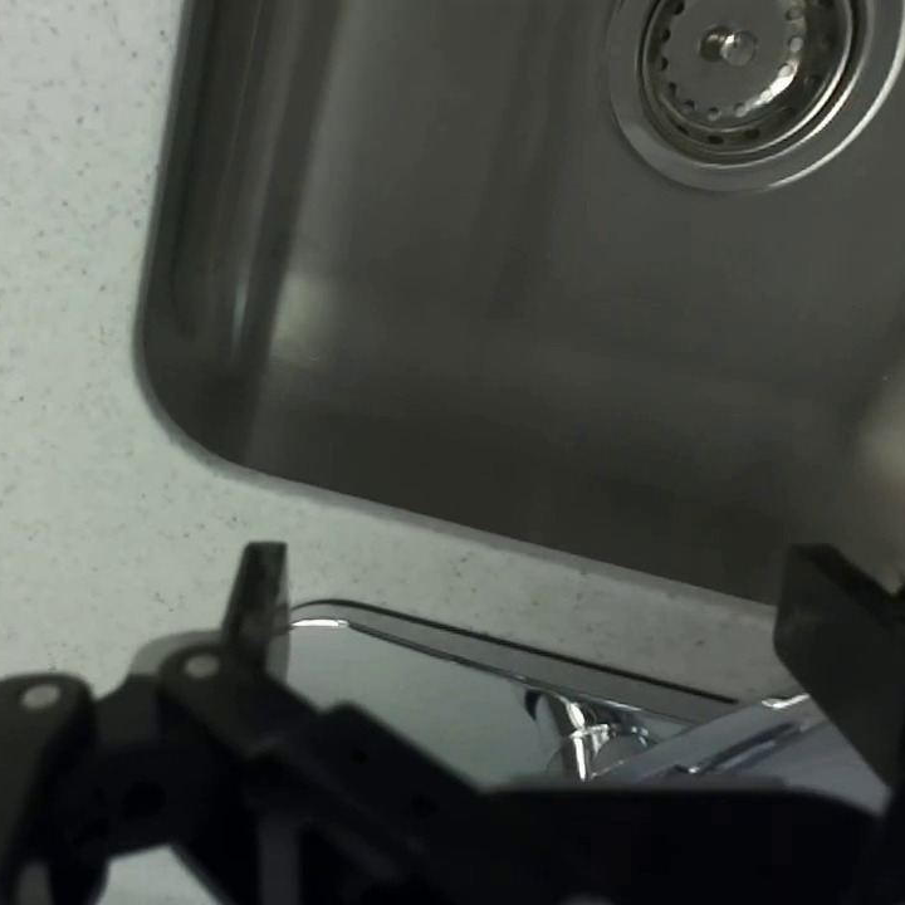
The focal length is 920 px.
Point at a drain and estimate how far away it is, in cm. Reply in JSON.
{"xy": [748, 79], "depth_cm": 38.5}
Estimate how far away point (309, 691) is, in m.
0.327
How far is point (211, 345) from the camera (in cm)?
38.5
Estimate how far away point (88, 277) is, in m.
0.270
